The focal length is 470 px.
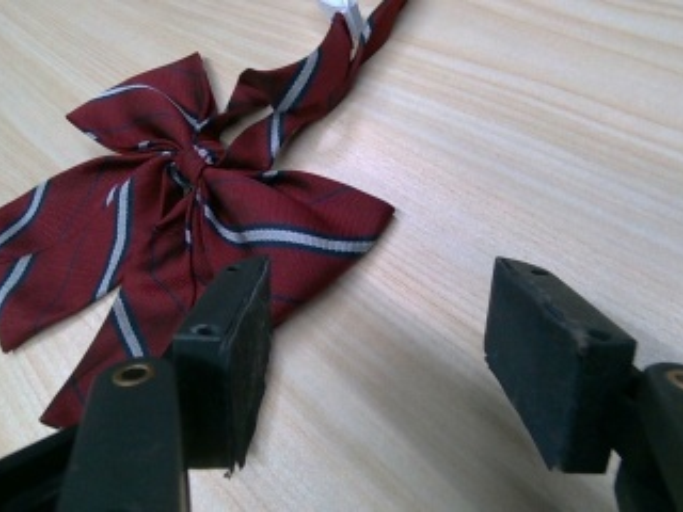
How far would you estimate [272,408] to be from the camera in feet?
0.429

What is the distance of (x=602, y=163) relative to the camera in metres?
0.133

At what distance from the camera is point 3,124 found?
22.0cm

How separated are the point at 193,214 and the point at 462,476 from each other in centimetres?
11.4

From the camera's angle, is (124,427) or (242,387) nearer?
(124,427)

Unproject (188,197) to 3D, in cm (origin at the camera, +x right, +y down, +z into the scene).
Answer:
(-5.3, -2.0, 16.1)

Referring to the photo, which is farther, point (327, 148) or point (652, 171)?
point (327, 148)

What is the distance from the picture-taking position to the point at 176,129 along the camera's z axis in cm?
16.7

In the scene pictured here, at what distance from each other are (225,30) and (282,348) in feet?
0.482

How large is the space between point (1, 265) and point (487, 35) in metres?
0.196

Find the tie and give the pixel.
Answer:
(182,203)

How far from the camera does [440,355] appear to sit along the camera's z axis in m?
0.124

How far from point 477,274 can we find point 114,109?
148 mm

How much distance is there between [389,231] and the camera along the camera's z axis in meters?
0.143

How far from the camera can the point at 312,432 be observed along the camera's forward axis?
125 mm

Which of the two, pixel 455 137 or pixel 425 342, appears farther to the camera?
pixel 455 137

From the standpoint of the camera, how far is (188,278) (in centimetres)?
15.3

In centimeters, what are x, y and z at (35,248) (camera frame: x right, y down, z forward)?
(-11.6, -0.3, 17.3)
